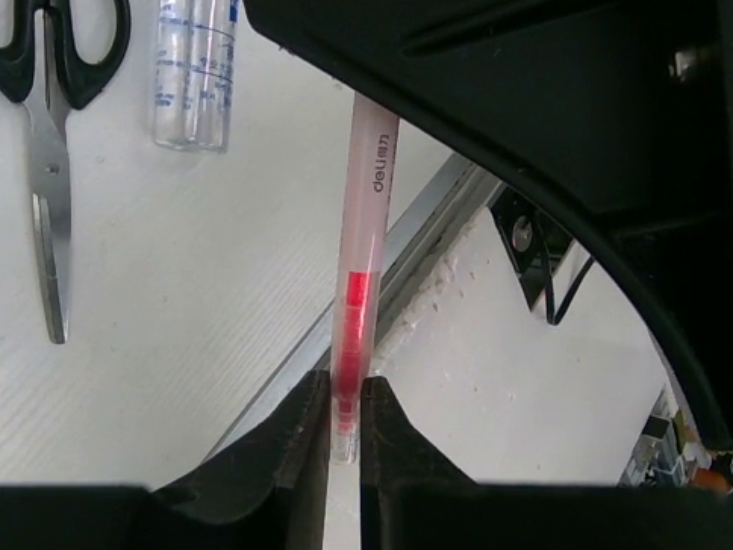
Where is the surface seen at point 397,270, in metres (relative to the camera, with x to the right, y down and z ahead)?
(0.021, -0.003, 0.400)

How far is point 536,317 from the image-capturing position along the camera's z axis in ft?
1.75

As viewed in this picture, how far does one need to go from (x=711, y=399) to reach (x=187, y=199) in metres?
0.24

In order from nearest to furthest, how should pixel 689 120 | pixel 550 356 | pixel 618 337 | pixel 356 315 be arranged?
pixel 689 120 < pixel 356 315 < pixel 550 356 < pixel 618 337

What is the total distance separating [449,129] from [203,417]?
0.24 m

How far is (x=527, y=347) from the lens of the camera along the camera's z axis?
20.86 inches

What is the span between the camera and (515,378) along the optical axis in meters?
0.52

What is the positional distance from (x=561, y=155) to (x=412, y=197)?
29.6cm

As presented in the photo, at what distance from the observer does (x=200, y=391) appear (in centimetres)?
29.9

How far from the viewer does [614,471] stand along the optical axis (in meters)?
0.74

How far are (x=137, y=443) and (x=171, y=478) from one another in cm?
3.0

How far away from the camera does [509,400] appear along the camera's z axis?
0.52 m

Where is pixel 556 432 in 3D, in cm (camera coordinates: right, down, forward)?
(19.7, 16.3, 60.2)

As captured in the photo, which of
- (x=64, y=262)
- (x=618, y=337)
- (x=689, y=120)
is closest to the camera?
(x=689, y=120)

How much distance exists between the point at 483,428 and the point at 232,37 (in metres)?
0.37

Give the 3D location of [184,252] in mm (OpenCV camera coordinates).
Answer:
(-87, -11, 283)

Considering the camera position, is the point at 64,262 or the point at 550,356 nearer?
the point at 64,262

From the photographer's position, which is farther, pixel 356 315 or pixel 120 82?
pixel 120 82

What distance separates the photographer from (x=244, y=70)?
294 mm

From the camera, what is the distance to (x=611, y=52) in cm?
9.6

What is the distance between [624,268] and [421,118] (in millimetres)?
43

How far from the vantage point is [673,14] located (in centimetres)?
9.2
